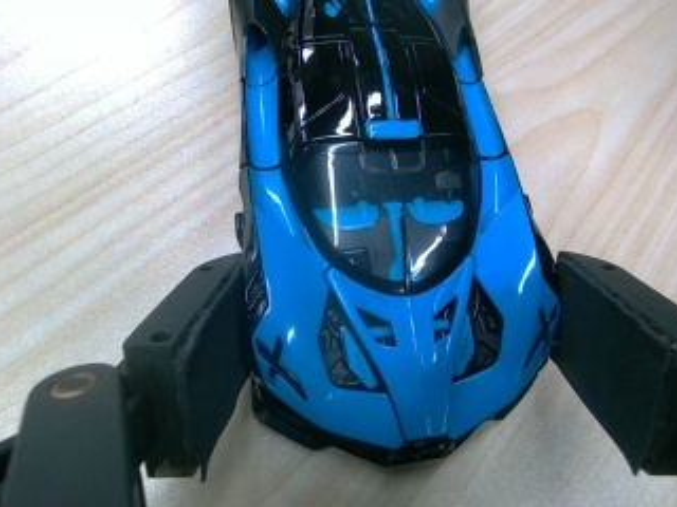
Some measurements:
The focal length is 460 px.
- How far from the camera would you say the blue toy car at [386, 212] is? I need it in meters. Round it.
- Close to 0.08 meters.
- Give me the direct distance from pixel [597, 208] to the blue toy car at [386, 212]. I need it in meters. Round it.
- The distance is about 0.09 meters.
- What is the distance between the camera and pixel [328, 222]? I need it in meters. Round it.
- Roughly 0.08 meters.
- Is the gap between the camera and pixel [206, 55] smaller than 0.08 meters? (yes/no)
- no
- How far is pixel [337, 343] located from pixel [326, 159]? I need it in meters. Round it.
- Estimated: 0.03 meters.
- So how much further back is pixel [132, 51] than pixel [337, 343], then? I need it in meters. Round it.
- Approximately 0.06 meters.
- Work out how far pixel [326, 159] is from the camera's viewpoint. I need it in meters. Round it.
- It's 0.08 meters away.
